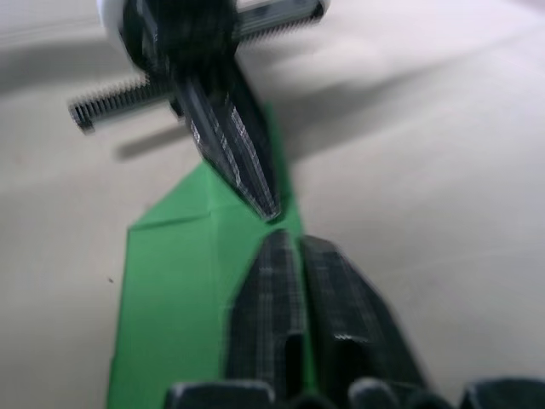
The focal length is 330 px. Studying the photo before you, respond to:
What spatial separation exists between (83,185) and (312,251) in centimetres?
11.5

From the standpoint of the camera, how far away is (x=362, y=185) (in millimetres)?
129

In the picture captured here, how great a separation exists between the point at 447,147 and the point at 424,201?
31 millimetres

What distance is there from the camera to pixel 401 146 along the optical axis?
0.455ft

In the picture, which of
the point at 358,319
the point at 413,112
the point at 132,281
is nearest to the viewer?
the point at 358,319

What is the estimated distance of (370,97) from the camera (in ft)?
0.524

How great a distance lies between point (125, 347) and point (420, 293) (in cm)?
9.4

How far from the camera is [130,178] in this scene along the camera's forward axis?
14.7cm

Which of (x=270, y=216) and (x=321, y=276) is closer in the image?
(x=321, y=276)

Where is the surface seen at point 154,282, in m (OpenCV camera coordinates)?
(-0.042, 0.028, 0.118)

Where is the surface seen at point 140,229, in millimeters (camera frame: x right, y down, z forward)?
(-52, 11, 131)

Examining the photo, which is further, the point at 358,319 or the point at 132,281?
the point at 132,281

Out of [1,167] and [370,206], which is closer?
[370,206]

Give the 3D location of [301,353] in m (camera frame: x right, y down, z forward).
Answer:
(0.005, 0.028, 0.061)

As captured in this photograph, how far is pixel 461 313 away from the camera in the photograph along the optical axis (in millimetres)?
97

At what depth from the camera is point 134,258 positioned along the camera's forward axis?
124 millimetres

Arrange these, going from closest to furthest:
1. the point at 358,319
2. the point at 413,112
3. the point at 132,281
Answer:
the point at 358,319, the point at 132,281, the point at 413,112

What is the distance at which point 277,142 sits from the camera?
147 mm

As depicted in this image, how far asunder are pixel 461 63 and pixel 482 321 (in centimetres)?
13.4

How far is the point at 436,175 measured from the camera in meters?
0.128

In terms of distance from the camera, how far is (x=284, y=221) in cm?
12.2

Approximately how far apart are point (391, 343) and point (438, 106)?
4.97 inches

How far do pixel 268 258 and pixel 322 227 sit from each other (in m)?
0.045
